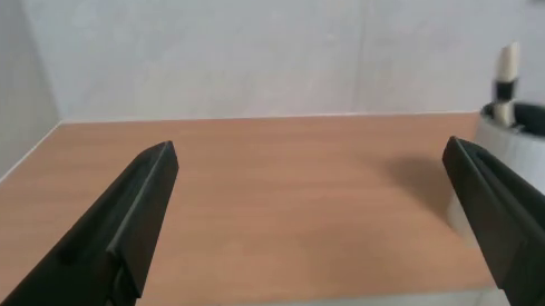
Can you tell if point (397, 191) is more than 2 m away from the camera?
No
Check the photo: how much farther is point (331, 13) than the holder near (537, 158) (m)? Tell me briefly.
Close to 0.43 m.
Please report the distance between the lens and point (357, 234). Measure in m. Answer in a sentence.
Its depth is about 0.57 m.
